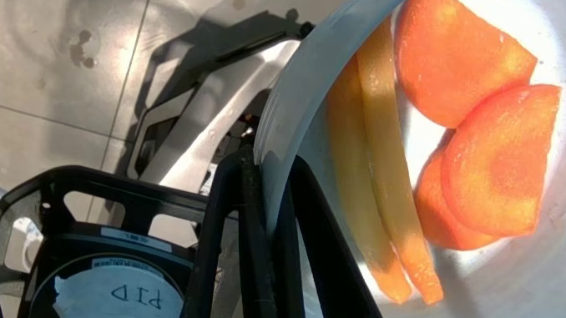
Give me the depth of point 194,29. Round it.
110 cm.
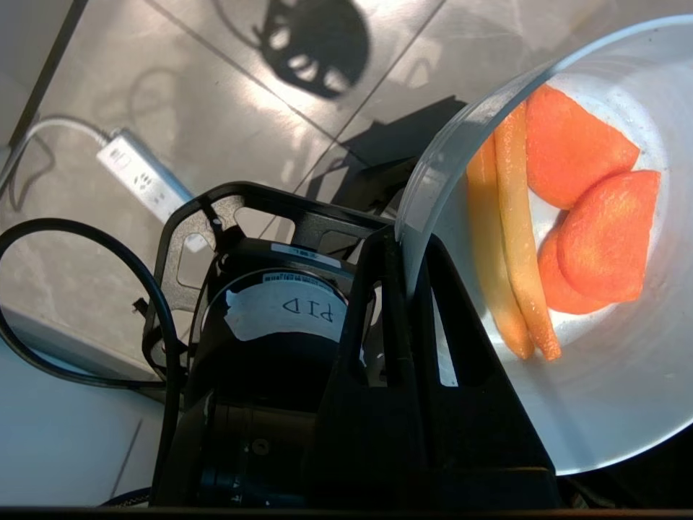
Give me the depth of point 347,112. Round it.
73 cm.
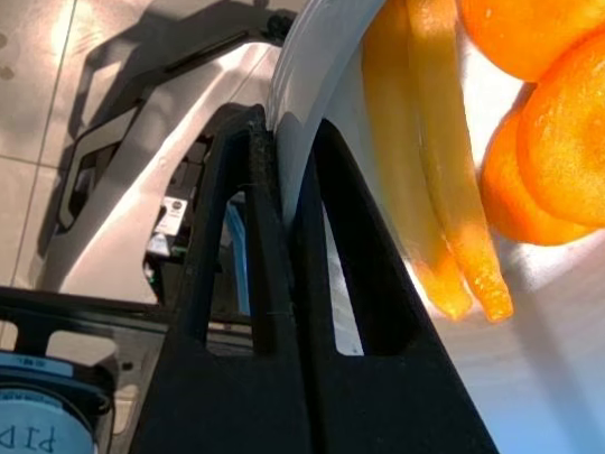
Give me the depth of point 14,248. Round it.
127 cm.
